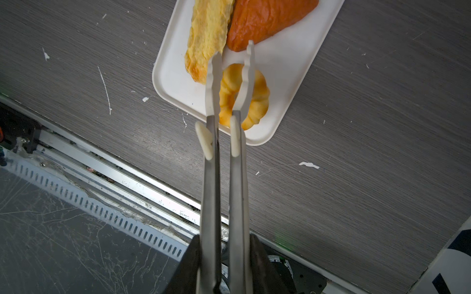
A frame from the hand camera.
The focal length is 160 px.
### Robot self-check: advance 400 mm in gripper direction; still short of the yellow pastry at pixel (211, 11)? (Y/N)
N

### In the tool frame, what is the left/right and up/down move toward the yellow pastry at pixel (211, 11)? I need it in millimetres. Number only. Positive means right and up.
(-15, +144)

